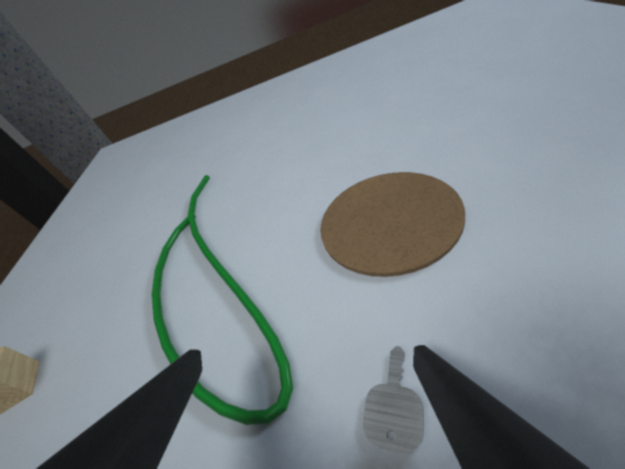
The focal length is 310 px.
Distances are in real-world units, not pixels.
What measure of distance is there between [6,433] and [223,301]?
0.526 ft

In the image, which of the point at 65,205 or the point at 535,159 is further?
the point at 65,205

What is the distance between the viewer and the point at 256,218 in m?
0.28

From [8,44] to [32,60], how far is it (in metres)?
0.11

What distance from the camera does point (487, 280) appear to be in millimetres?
173

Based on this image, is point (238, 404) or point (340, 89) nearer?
point (238, 404)

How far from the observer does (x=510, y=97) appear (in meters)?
0.28

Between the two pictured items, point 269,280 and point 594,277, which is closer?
point 594,277

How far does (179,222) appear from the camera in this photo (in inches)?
12.45

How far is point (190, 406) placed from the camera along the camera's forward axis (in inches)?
6.97

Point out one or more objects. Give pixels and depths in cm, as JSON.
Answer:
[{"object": "key", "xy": [394, 411], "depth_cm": 14.2}, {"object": "coaster", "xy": [393, 224], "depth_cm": 21.8}]

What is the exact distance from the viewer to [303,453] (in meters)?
0.14

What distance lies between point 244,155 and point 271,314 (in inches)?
9.04

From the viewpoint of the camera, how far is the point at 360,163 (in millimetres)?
287

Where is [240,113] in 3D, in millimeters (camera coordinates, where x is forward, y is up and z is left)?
(474, 183, 109)

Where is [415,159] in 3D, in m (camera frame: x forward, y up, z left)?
(0.266, 0.064, -0.088)

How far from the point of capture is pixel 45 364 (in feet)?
0.78

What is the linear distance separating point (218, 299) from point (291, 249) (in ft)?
0.21
